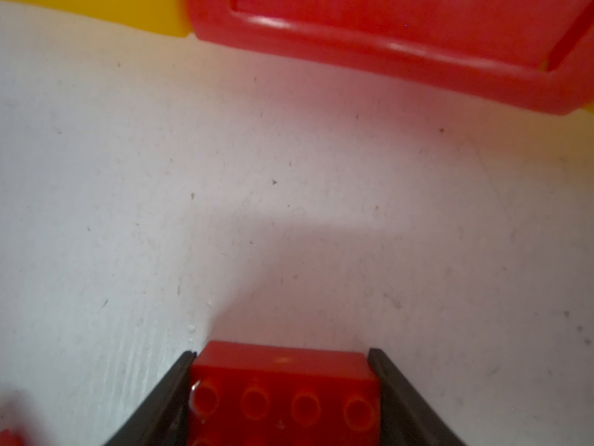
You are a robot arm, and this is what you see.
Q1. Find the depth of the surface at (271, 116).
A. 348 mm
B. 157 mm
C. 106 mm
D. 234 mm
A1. C.

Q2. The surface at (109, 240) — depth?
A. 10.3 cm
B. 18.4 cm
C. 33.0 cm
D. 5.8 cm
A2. A.

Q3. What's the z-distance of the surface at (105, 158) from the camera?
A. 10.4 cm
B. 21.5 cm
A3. A.

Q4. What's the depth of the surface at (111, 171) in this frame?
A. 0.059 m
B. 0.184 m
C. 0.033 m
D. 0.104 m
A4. D.

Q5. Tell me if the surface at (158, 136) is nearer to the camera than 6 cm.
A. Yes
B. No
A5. B.

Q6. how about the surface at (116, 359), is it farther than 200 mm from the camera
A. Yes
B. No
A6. B.

